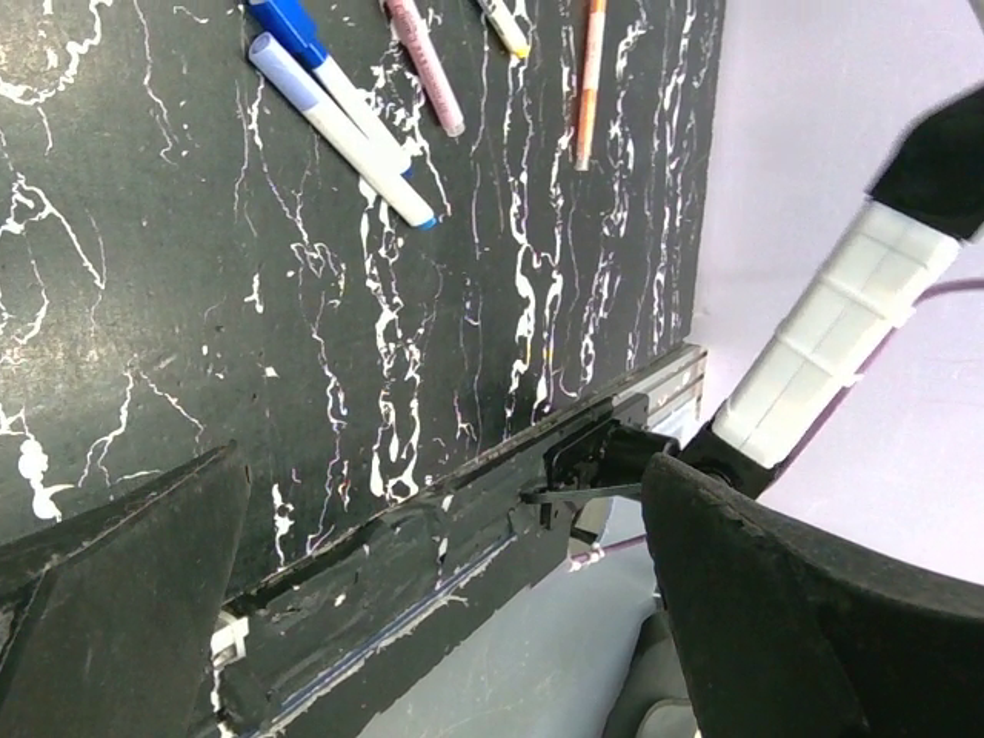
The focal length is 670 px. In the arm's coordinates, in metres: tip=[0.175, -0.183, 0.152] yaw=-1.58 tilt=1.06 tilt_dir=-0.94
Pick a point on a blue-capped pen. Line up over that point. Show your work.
Blue-capped pen: at (309, 49)
Where the gripper would land: (107, 355)
Error right in the image ≈ 0.093 m
Error up in the image ≈ 0.103 m
Image right, in the arm's axes = (cos(yaw), sin(yaw)) = (cos(-1.58), sin(-1.58)) = (-0.009, -1.000)
Image up, in the arm's axes = (-sin(yaw), cos(yaw)) = (1.000, -0.009)
Move = error right × image right + error up × image up = 0.093 × (-0.009, -1.000) + 0.103 × (1.000, -0.009) = (0.102, -0.094) m
New position = tip + move = (0.175, -0.183) + (0.102, -0.094) = (0.277, -0.277) m
Length of the move = √(0.102² + (-0.094)²) = 0.139 m
Lined up before the move (within 0.02 m)? 0.139 ≥ 0.02, so no
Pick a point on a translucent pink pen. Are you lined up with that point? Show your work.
Translucent pink pen: at (418, 39)
Where the gripper would land: (107, 355)
Error right in the image ≈ 0.162 m
Error up in the image ≈ 0.114 m
Image right, in the arm's axes = (cos(yaw), sin(yaw)) = (cos(-1.58), sin(-1.58)) = (-0.009, -1.000)
Image up, in the arm's axes = (-sin(yaw), cos(yaw)) = (1.000, -0.009)
Move = error right × image right + error up × image up = 0.162 × (-0.009, -1.000) + 0.114 × (1.000, -0.009) = (0.113, -0.163) m
New position = tip + move = (0.175, -0.183) + (0.113, -0.163) = (0.288, -0.346) m
Length of the move = √(0.113² + (-0.163)²) = 0.198 m
Lined up (within 0.02 m)? 0.198 ≥ 0.02, so no
